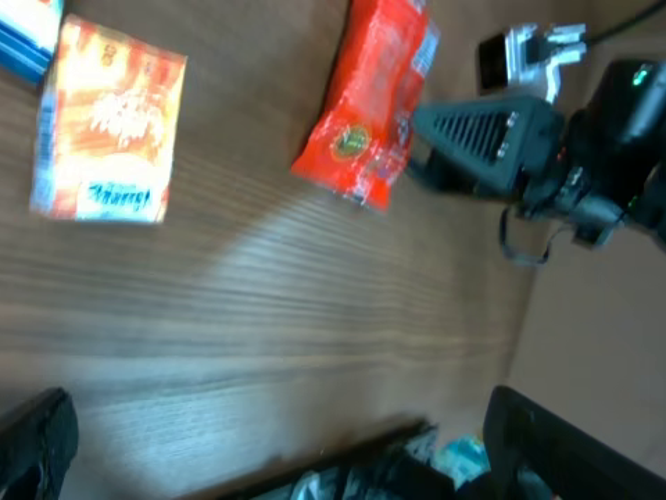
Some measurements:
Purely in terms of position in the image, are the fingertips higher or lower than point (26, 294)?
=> In the image, the fingertips appear lower than point (26, 294).
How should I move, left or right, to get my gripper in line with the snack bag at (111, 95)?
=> My answer: left.
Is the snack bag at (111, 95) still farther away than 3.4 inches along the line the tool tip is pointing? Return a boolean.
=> true
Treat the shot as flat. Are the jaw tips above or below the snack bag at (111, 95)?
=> The jaw tips appear below the snack bag at (111, 95) in the shot.
